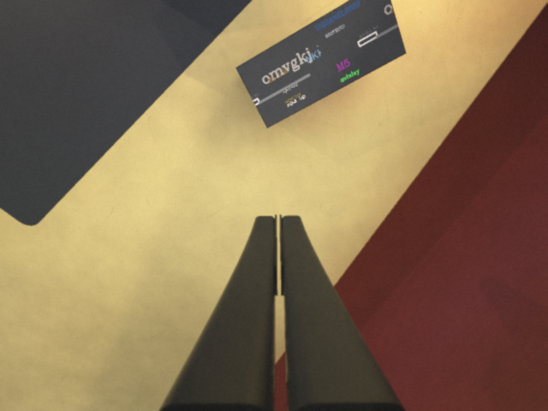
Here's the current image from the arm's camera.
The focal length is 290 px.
| measured depth of the box at (322, 58) | 0.16 metres |
| camera-to-spot at pixel (279, 141) distance | 0.24 metres |
| larger camera distance the spot at pixel (46, 171) or the spot at pixel (110, 330) | The spot at pixel (110, 330) |
| d(the spot at pixel (353, 206), the box at (322, 58)) | 0.14 metres |
| shallower of the spot at pixel (392, 350) and the spot at pixel (51, 16) | The spot at pixel (51, 16) |
| depth reading for the spot at pixel (353, 206) | 0.26 metres |
